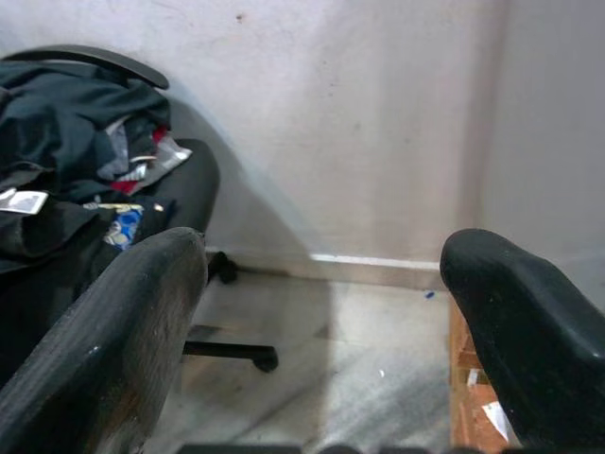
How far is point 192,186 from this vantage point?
24.08 inches

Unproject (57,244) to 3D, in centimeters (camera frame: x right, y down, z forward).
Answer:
(-27.6, 1.9, 42.4)

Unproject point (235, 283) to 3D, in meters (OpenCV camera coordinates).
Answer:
(-0.187, 0.148, 1.022)

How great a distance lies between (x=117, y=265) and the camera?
0.073 meters

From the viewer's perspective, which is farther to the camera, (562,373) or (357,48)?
(357,48)

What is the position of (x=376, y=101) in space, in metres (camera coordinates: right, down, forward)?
(0.116, -0.208, 0.639)

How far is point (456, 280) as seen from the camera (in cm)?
9.2

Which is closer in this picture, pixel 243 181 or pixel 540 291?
pixel 540 291

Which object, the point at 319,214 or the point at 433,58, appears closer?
the point at 433,58

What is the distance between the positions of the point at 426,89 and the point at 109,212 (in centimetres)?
49.5

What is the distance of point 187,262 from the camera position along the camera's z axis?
0.087m

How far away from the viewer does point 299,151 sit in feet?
2.453

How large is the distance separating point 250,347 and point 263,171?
1.215ft

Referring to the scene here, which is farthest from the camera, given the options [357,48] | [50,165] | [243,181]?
[243,181]

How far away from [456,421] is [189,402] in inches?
21.19

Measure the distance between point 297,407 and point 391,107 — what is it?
0.608 m

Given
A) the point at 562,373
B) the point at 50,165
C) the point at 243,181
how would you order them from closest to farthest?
the point at 562,373, the point at 50,165, the point at 243,181

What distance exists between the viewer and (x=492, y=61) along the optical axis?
0.550m

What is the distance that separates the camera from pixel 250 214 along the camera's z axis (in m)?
0.897

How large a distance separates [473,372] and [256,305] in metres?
0.508

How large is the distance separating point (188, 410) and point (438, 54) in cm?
82.2

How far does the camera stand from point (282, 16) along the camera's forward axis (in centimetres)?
58.6

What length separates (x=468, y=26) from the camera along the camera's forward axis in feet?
1.741
